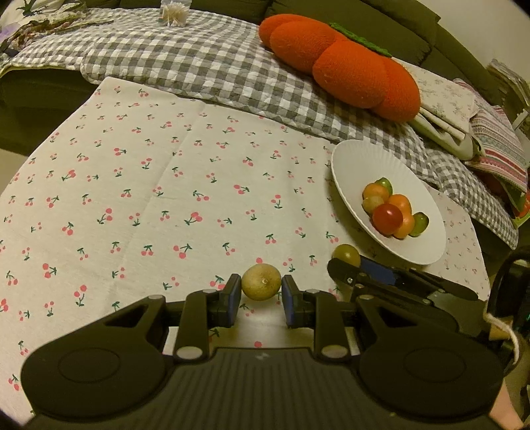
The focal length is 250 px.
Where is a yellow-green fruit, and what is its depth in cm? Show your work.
Position in the image: (262, 279)
Edges: (261, 263), (261, 300)
Apparent span = 300 - 263 = 37 px
True span: about 2.4 cm
Depth = focal length * true span / apparent span = 250 * 2.4 / 37 = 16.2 cm
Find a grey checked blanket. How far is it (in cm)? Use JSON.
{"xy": [216, 59], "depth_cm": 33.2}
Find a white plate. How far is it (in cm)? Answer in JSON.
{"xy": [359, 163], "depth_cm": 34.2}
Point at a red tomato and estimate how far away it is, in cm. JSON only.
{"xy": [387, 217], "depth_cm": 26.0}
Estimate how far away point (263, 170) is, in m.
0.296
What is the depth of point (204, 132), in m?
0.309
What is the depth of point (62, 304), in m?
0.144
